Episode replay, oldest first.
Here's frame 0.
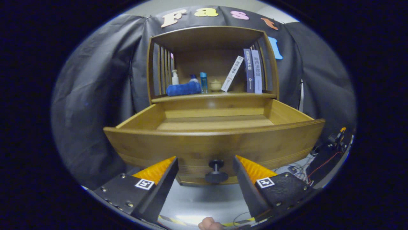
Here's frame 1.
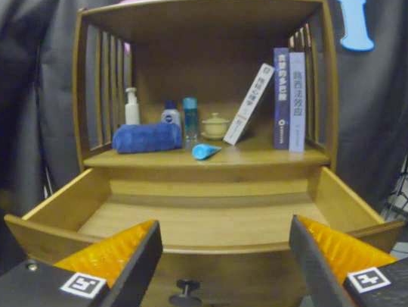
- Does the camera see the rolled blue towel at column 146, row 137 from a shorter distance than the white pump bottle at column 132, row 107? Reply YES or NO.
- YES.
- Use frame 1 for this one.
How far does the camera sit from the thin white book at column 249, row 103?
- Around 61.7 cm.
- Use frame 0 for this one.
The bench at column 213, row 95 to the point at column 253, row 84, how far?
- Around 22.9 cm.
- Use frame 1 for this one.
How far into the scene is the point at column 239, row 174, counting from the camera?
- Around 57.0 cm.
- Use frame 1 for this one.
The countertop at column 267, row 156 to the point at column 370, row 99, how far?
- Around 60.3 cm.
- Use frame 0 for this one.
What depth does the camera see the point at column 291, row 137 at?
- Around 13.2 cm.
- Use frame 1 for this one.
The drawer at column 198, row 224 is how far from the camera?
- Around 47.9 cm.
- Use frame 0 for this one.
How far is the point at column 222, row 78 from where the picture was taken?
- Around 67.6 cm.
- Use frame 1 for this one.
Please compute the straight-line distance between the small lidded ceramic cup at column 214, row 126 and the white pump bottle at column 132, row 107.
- Around 26.7 cm.
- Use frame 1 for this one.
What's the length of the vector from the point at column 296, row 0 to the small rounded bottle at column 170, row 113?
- Around 52.1 cm.
